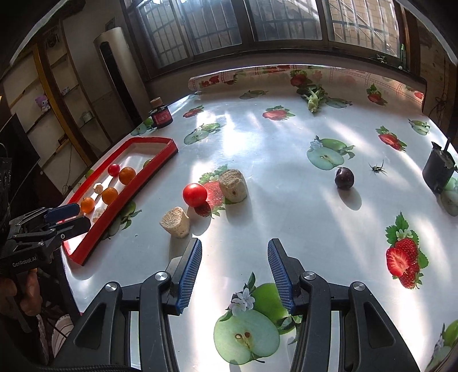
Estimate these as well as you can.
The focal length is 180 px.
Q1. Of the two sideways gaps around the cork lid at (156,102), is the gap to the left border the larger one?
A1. No.

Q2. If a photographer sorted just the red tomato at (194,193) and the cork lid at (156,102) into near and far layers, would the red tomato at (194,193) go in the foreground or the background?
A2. The foreground.

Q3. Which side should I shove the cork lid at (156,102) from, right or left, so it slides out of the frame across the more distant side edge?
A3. Left.

